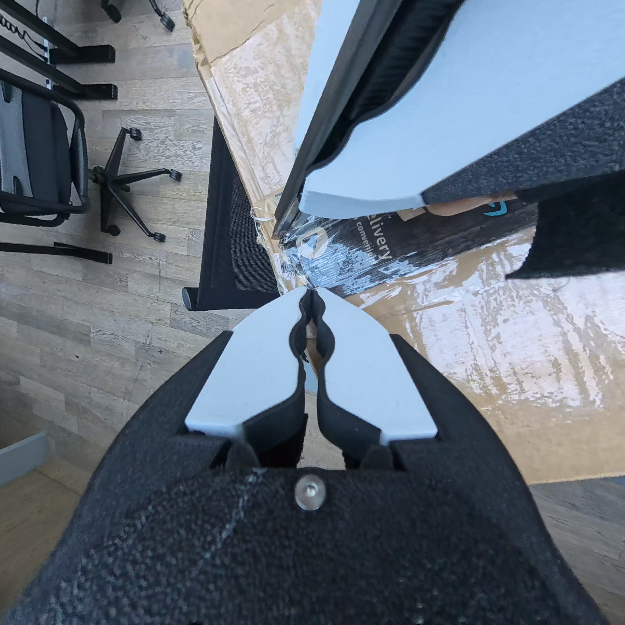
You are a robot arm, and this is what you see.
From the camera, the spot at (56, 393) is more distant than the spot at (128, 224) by 0.48m.
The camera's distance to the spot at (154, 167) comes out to 1.64m.
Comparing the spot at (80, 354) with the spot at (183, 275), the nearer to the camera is the spot at (183, 275).
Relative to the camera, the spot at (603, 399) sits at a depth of 0.11m.
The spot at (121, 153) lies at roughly 1.56m from the camera.
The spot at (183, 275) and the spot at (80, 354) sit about 1.23m from each other.
